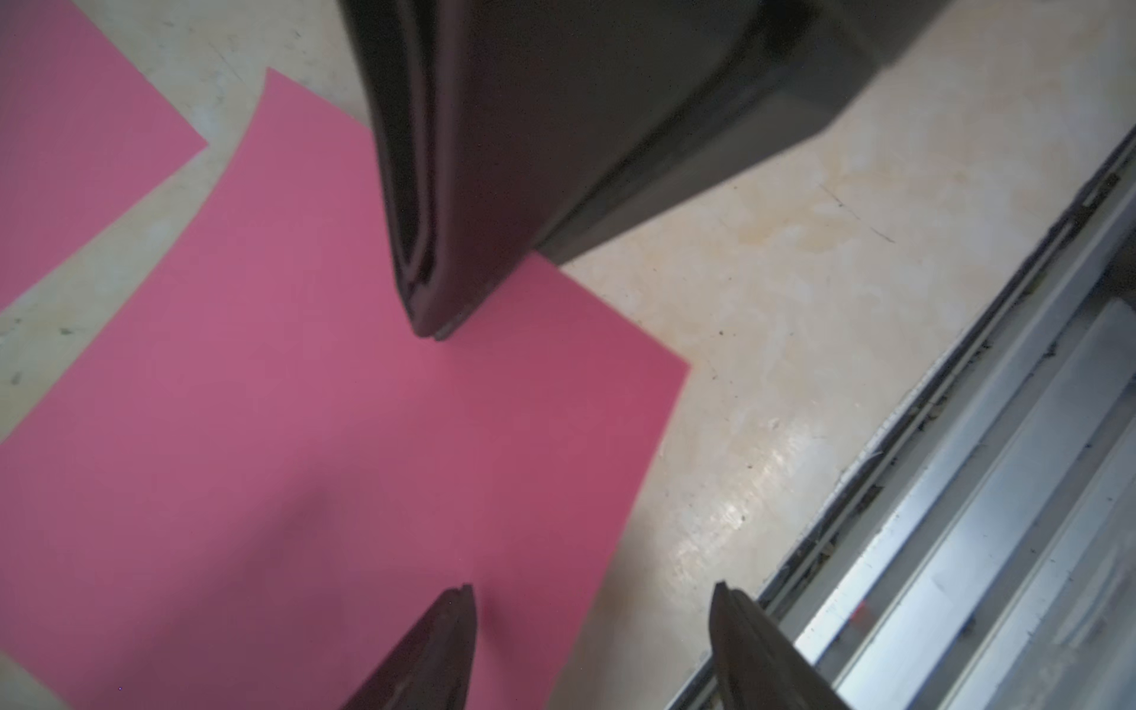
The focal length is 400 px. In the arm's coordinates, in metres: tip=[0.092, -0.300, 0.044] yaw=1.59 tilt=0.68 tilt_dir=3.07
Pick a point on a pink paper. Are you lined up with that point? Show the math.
Pink paper: at (274, 467)
Where the gripper would land if it went straight down: (569, 559)
Error right in the image ≈ -0.094 m
Error up in the image ≈ 0.028 m
Image right, in the arm's axes = (cos(yaw), sin(yaw)) = (cos(1.59), sin(1.59)) = (-0.019, 1.000)
Image up, in the arm's axes = (-sin(yaw), cos(yaw)) = (-1.000, -0.019)
Move = error right × image right + error up × image up = -0.094 × (-0.019, 1.000) + 0.028 × (-1.000, -0.019) = (-0.026, -0.095) m
New position = tip + move = (0.092, -0.300) + (-0.026, -0.095) = (0.066, -0.395) m
Distance to move = √((-0.026)² + (-0.095)²) = 0.098 m
Lined up (within 0.02 m)? 0.098 ≥ 0.02, so no
